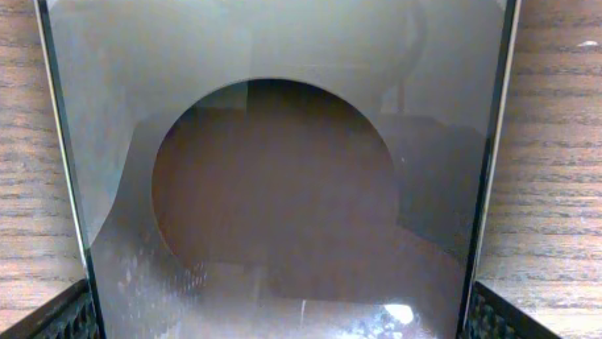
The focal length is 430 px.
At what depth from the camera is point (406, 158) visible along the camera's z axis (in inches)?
2.98

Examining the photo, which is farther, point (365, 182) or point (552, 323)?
point (552, 323)

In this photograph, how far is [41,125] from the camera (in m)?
0.08

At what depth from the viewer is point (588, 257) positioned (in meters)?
0.09

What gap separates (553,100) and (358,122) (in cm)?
4.0

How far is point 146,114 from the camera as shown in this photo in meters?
0.07

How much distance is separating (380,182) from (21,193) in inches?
2.91

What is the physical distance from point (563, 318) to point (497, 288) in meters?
0.02

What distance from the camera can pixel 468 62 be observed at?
0.07 metres

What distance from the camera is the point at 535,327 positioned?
7.4 cm

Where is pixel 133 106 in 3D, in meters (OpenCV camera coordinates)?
(-0.029, -0.011, 0.073)

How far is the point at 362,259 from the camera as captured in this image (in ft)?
0.27

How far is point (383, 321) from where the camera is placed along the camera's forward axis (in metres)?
0.09

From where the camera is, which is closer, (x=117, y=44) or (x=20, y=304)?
(x=117, y=44)

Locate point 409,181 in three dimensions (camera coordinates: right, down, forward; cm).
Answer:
(1.9, 0.2, 7.7)

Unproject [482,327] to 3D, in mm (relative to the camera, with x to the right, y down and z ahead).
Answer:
(33, 29, 79)

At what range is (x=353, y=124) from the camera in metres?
0.07

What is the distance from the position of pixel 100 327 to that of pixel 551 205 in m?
0.10

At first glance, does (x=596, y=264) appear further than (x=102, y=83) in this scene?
Yes

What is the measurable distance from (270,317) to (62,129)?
2.13 inches
